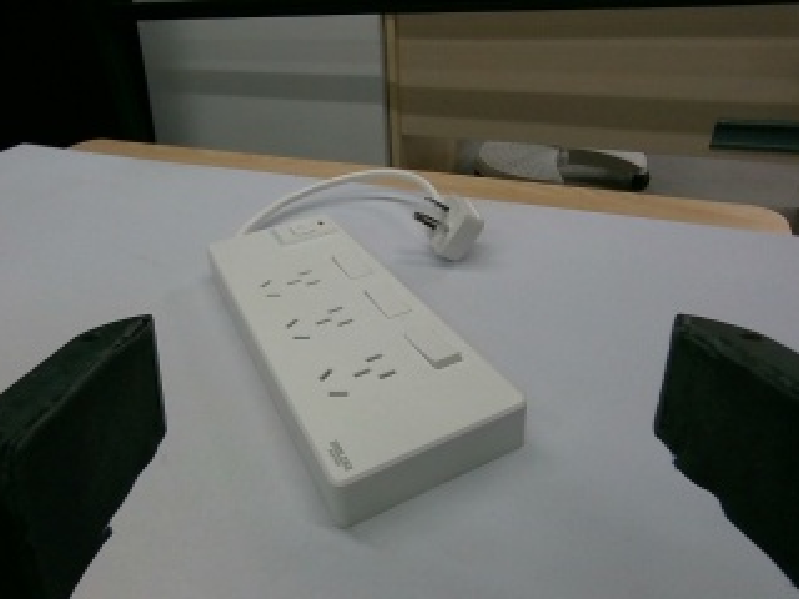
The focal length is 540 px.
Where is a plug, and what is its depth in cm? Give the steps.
Position in the image: (455, 228)
Edges: (431, 242), (471, 202)
Apparent span = √((471 − 431)² + (242 − 202)²) = 57 px
Physical span ≈ 3.7 cm
Depth = focal length × physical span / apparent span = 540 × 3.7 / 57 = 35.1 cm
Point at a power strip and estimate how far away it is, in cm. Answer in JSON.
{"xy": [400, 408], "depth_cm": 21.7}
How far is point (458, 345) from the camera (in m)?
0.246
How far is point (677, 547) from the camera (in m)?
0.184
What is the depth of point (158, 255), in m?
0.394
